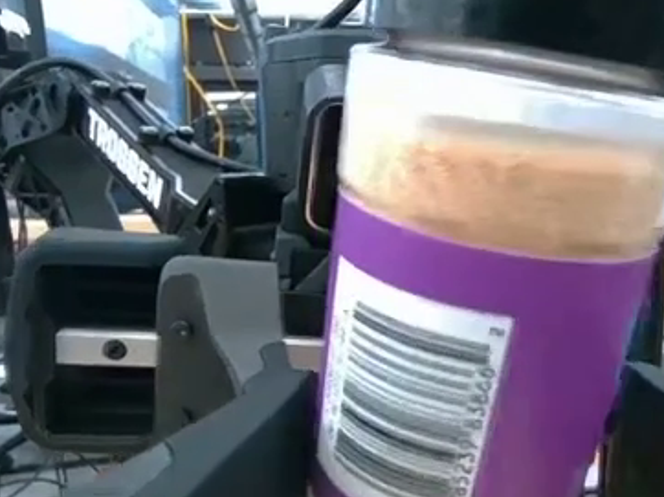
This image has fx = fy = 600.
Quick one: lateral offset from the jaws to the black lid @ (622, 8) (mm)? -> 11 millimeters to the right
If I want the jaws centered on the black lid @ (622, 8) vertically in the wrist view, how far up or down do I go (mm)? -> 62 millimeters up
